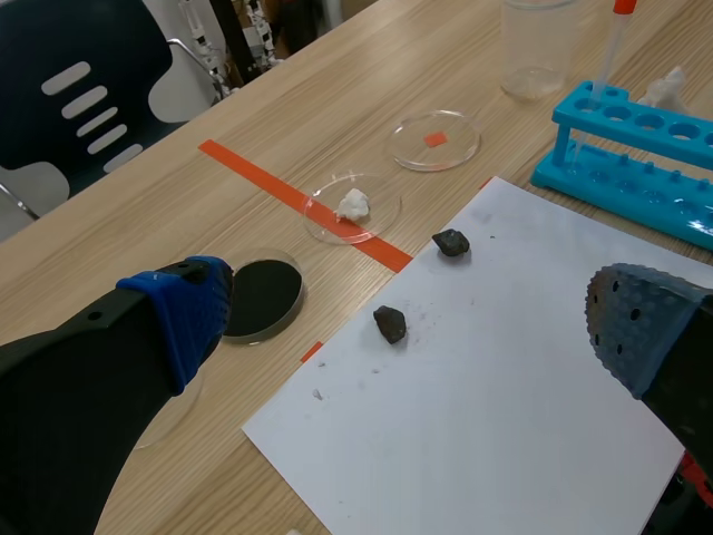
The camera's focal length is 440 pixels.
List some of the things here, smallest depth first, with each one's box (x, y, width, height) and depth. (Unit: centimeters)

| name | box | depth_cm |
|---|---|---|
| white paper sheet | [244, 178, 469, 357] | 28.0 |
| dark rock | [373, 305, 34, 39] | 30.4 |
| clear petri dish | [134, 369, 70, 81] | 31.3 |
| blue test tube rack | [531, 82, 182, 169] | 32.8 |
| dark rock | [432, 228, 38, 29] | 33.8 |
| clear petri dish | [223, 249, 83, 95] | 36.4 |
| white lump | [335, 188, 35, 33] | 38.9 |
| white lump | [638, 67, 52, 47] | 40.0 |
| clear petri dish | [303, 173, 98, 71] | 40.3 |
| clear plastic cup | [501, 0, 79, 100] | 41.6 |
| clear petri dish | [389, 110, 92, 62] | 44.3 |
| black chair | [0, 0, 224, 196] | 92.2 |

